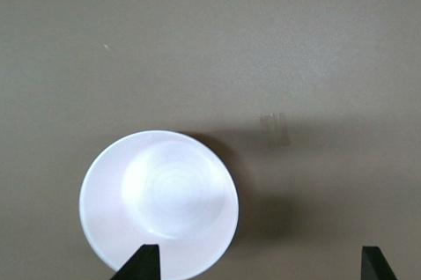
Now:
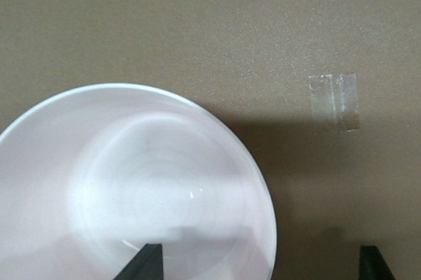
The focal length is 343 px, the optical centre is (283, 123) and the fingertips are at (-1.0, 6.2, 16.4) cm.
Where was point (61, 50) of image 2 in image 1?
[114, 106]
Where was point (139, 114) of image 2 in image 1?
[160, 142]
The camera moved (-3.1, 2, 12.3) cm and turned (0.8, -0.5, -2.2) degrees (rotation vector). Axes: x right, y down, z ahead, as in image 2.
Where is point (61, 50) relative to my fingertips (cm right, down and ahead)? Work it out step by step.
Same point in image 1: (114, 106)
Lens distortion: small
With the camera's turn undone = (114, 106) rotated by (-0.8, 0.5, 2.2) degrees = (119, 104)
Shift in x = 119 - 61 = 58 px
Pixels from centre = 119 - 283 = -164 px
Depth = (focal length * move right - pixels from centre * move ahead) / shift = (343 * (-3.1) - (-164) * 12.3) / 58 = (-1063.3 - (-2017.2)) / 58 = 953.9 / 58 = 16.4 cm
Right of the camera ≈ -10.8 cm
Down from the camera ≈ -3.6 cm
Offset = (right, down, depth) - fingertips = (-10.8, -3.6, 16.4) - (-1.0, 6.2, 16.4) = (-9.8, -9.8, 0.0) cm
Between the fingers? no
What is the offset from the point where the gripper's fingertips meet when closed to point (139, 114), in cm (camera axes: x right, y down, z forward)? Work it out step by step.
Same point in image 1: (160, 142)
Lens distortion: small
With the camera's turn undone = (160, 142) rotated by (-0.8, 0.5, 2.2) degrees = (163, 142)
Shift in y = 142 - 114 = 28 px
Pixels from centre = 142 - 123 = 19 px
Depth = (focal length * move down - pixels from centre * move ahead) / shift = (343 * 2 - 19 * 12.3) / 28 = (686 - 233.7) / 28 = 452.3 / 28 = 16.2 cm
Right of the camera = (x - centre x) * depth / focal length = (139 - 283) * 16.2 / 343 = -6.8 cm
Down from the camera = (y - centre y) * depth / focal length = (114 - 123) * 16.2 / 343 = -0.4 cm
Offset = (right, down, depth) - fingertips = (-6.8, -0.4, 16.2) - (-1.0, 6.2, 16.4) = (-5.8, -6.6, -0.2) cm
Between the fingers? no
